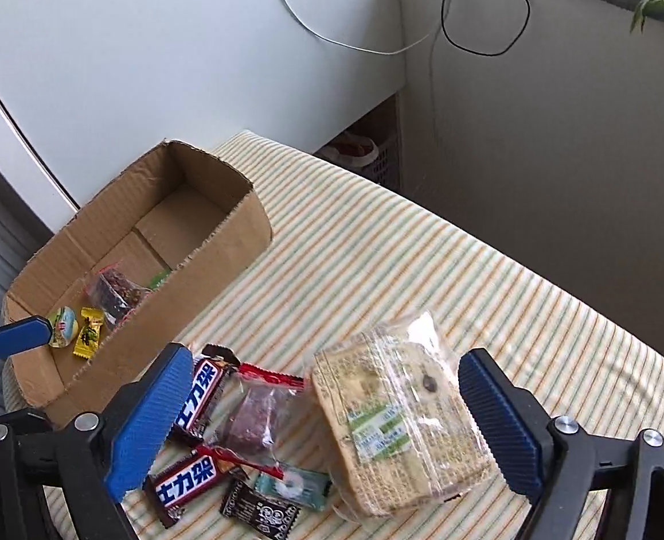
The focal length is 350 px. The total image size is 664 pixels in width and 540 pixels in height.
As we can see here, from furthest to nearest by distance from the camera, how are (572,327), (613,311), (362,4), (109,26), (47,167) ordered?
(613,311), (362,4), (47,167), (109,26), (572,327)

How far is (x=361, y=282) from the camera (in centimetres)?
27.0

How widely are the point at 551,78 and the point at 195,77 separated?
509mm

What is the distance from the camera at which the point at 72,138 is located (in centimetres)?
27.6

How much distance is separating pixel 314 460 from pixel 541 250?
66.9cm

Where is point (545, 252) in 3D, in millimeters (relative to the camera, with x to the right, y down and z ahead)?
(456, -33, 656)

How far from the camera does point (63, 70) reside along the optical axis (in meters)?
0.23

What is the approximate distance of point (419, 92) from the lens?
24.70 inches

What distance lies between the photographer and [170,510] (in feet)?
0.57

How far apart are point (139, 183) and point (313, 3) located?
344mm

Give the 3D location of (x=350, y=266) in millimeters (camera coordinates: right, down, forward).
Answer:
(14, -3, 280)

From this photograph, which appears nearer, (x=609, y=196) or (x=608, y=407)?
(x=608, y=407)

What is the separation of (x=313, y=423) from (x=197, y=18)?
1.365ft

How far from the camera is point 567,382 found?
0.20 meters

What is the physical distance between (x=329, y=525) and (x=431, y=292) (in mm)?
177

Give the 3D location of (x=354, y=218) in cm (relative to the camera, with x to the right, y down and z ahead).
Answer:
(1.9, -4.4, 30.5)

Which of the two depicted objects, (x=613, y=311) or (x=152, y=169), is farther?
(x=613, y=311)

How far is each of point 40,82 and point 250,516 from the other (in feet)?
1.33

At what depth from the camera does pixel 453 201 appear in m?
0.78

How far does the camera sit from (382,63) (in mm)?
566

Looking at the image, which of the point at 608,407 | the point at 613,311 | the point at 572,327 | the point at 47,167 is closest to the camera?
the point at 608,407

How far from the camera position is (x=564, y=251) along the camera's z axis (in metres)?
0.61

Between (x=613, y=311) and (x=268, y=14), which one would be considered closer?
(x=268, y=14)
